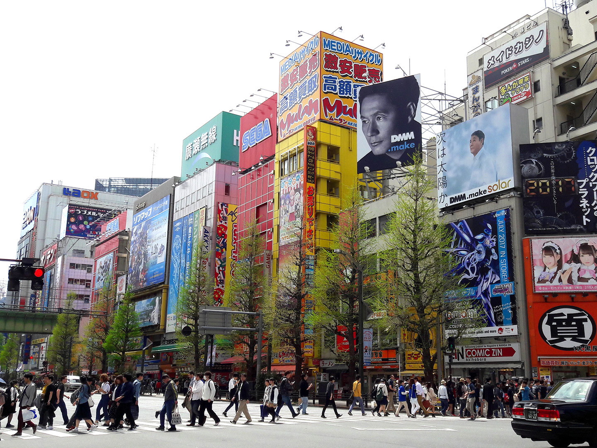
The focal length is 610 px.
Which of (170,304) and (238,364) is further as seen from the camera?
(170,304)

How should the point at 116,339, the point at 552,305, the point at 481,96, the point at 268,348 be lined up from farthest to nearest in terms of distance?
1. the point at 116,339
2. the point at 481,96
3. the point at 268,348
4. the point at 552,305

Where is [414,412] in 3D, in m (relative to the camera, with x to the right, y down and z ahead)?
(4.57, 7.43, 23.69)

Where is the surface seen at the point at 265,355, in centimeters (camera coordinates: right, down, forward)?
(-254, 1036, 4802)

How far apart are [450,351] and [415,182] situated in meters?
10.1

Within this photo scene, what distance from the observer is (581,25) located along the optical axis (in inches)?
1792

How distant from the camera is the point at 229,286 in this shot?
56.1 metres

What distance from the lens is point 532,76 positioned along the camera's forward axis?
143ft

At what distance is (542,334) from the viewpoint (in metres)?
31.1

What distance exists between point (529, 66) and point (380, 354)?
942 inches

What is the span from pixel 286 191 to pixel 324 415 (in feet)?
92.0

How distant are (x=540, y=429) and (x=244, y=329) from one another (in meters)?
23.9

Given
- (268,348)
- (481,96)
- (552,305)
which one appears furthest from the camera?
(481,96)

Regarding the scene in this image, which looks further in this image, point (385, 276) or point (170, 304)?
point (170, 304)

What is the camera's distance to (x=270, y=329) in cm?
3879

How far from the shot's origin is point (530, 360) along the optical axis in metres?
31.2

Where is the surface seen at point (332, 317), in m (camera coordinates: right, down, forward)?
(1.98, 5.41, 34.88)

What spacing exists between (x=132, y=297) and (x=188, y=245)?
14067 millimetres

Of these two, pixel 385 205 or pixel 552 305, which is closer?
pixel 552 305

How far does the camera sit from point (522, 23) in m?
48.8

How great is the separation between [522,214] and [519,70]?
16.5m

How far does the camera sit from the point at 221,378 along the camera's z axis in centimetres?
5346

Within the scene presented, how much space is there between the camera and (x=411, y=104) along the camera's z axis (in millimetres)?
40217
